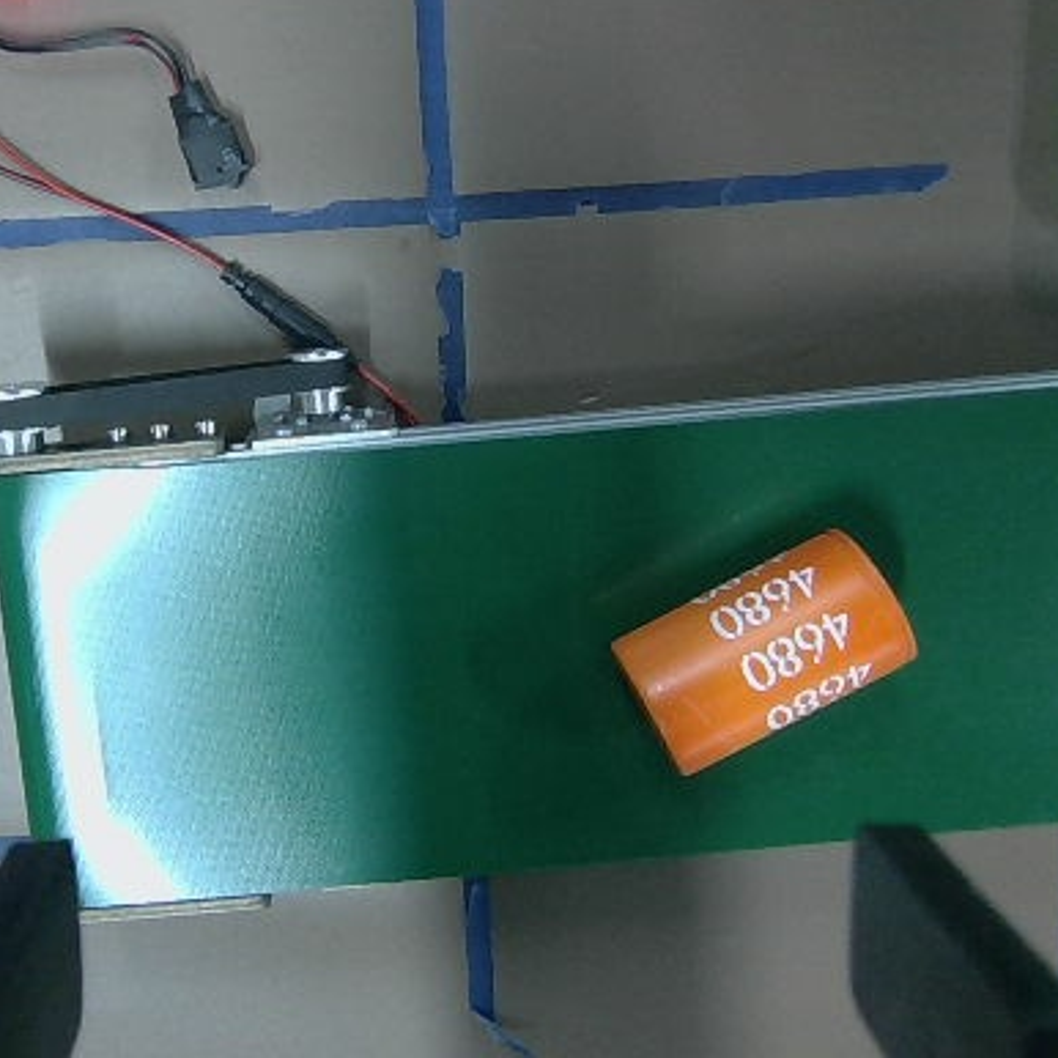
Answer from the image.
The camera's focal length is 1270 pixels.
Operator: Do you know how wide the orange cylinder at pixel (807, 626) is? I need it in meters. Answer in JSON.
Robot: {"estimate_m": 0.048}
